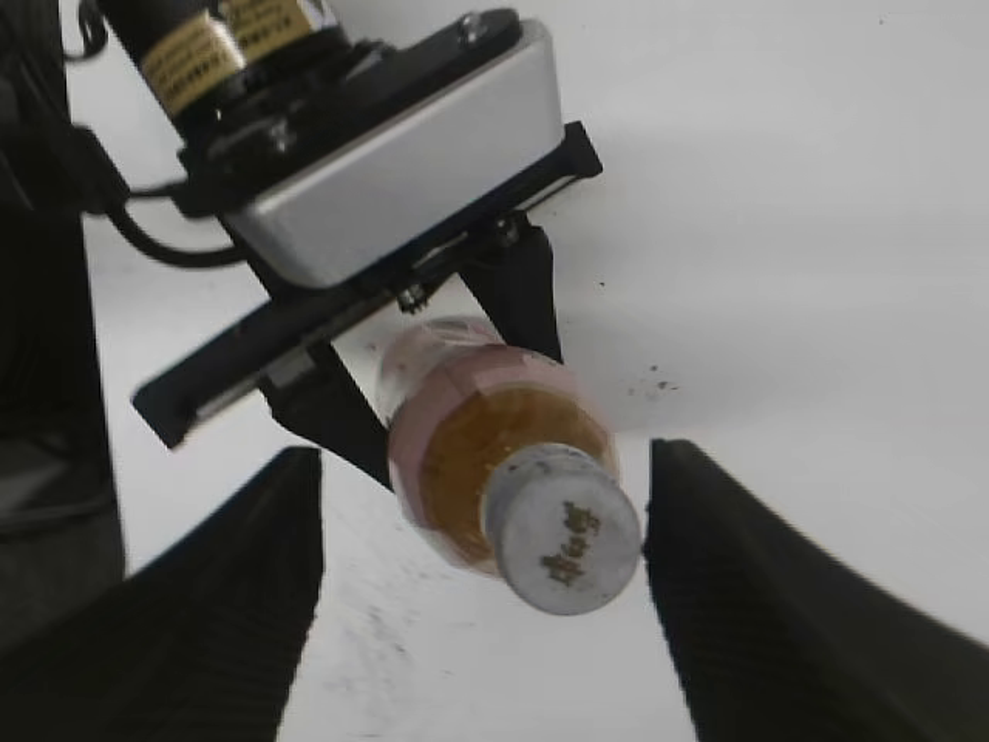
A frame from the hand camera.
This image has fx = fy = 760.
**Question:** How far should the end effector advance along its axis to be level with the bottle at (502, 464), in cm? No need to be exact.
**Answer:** 4 centimeters

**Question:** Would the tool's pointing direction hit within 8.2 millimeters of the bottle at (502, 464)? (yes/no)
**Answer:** no

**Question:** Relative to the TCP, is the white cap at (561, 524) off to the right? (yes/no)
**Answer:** yes

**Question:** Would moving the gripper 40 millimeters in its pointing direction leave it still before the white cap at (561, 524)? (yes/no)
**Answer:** no

